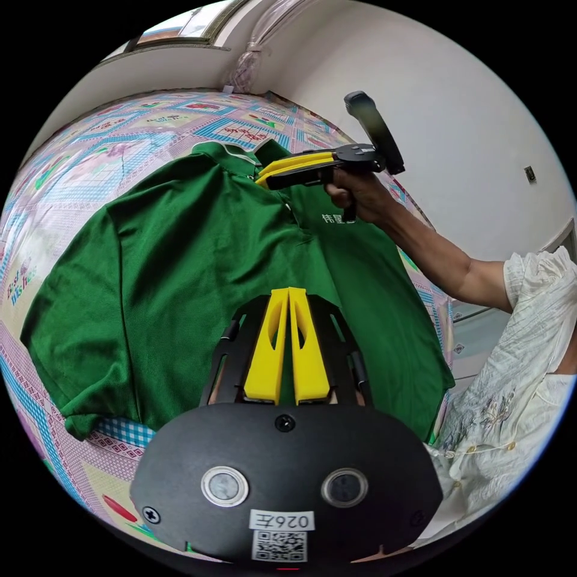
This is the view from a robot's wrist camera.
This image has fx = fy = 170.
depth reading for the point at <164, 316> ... 12.6 cm.
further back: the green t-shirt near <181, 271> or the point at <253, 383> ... The green t-shirt near <181, 271>.
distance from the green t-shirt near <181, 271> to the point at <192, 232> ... 5.1 cm.
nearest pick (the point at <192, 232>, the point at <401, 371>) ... The point at <192, 232>.
